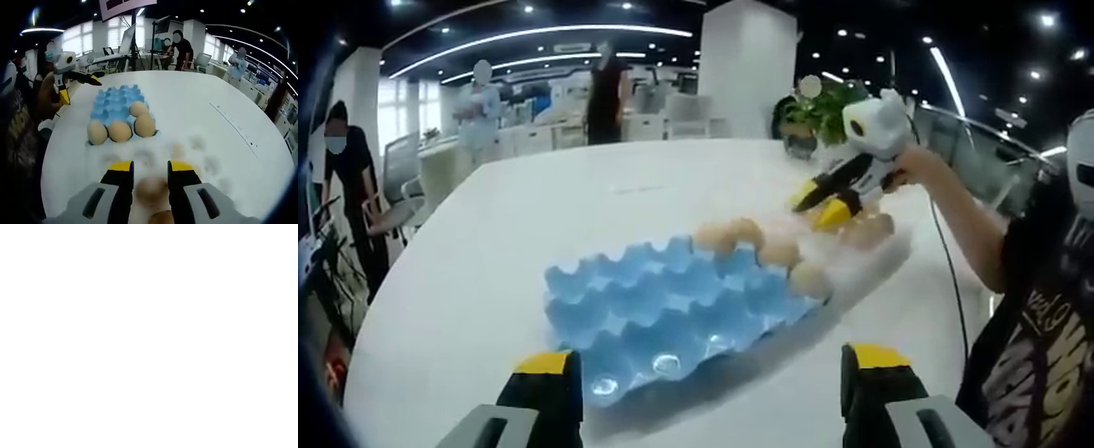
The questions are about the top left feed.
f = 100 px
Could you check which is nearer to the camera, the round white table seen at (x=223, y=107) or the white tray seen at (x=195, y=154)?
The white tray.
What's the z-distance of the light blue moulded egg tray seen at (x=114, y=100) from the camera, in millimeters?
Approx. 253 mm.
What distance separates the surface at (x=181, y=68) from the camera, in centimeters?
Approx. 209.5 cm.
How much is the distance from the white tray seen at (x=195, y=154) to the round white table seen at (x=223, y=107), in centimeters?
Approx. 28.4 cm.
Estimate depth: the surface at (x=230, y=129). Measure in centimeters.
Approx. 23.1 cm.
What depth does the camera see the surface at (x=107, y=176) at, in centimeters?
Approx. 6.7 cm.
